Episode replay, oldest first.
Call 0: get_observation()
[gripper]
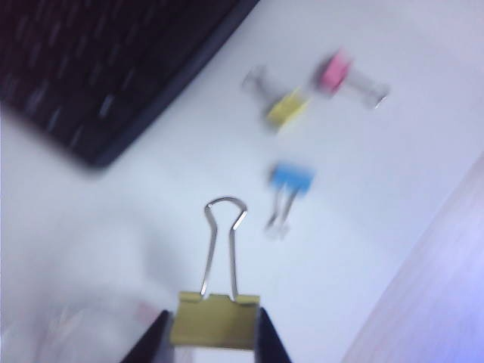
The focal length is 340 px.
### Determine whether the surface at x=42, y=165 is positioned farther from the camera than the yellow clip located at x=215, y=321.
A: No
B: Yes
B

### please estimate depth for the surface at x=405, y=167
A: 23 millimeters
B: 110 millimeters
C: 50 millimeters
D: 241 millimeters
D

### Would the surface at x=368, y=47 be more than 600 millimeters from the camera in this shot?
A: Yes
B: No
B

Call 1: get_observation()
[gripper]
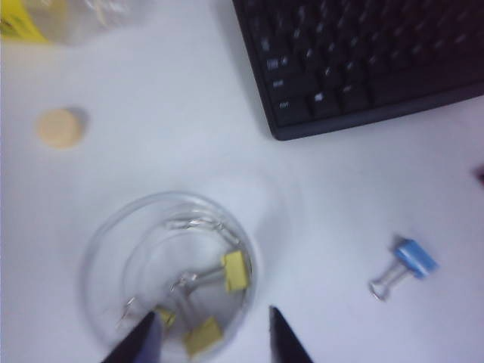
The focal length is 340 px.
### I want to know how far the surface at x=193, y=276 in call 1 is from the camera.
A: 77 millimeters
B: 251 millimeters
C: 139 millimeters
B

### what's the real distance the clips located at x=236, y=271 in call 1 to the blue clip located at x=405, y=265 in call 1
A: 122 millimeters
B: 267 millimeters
A

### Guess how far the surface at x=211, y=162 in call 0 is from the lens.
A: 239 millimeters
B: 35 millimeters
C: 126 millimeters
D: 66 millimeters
A

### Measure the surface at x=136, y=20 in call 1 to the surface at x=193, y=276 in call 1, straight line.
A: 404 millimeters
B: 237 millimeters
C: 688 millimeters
B

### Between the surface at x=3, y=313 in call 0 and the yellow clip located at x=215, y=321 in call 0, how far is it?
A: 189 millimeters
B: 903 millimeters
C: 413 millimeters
A

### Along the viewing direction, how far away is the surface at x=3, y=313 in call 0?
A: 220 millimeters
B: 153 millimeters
A

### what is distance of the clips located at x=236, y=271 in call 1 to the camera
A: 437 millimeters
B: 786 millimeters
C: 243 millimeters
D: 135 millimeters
C

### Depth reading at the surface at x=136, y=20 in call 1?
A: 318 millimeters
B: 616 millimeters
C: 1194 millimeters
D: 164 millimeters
A

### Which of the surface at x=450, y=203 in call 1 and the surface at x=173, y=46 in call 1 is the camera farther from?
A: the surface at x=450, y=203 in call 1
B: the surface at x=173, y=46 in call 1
B

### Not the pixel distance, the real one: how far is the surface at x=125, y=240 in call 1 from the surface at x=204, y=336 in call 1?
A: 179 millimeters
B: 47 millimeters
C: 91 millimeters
C

